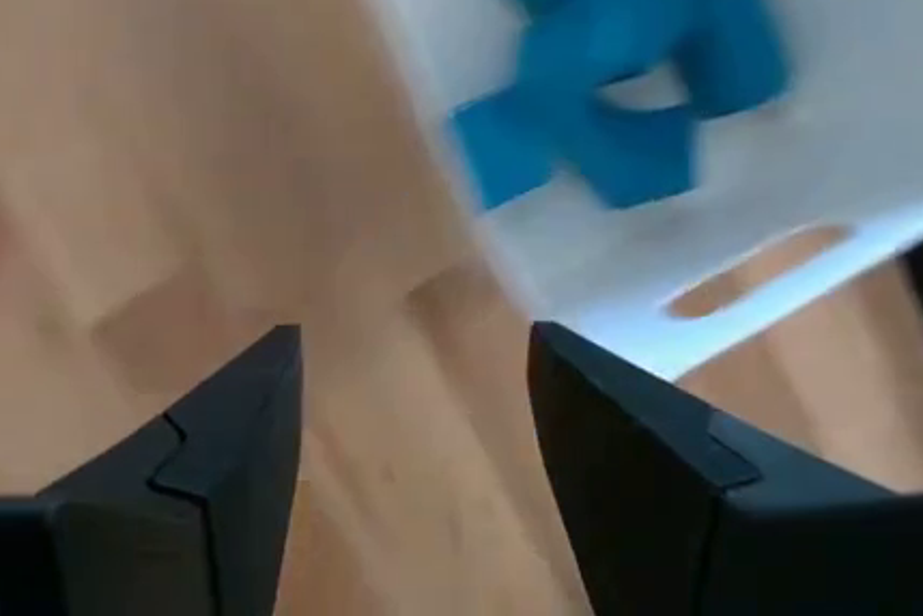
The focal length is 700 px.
Operator: Should the gripper translate right or left in the image frame to increase separation from the blue block at (728, 57)?
Robot: left
Operator: In this wrist-camera shot, is the blue block at (728, 57) to the right or the left of the white bin at (876, 154)?
Robot: left
Operator: As the frame is displayed, does the white bin at (876, 154) sit down or up from the blue block at (728, 57)?
Robot: down
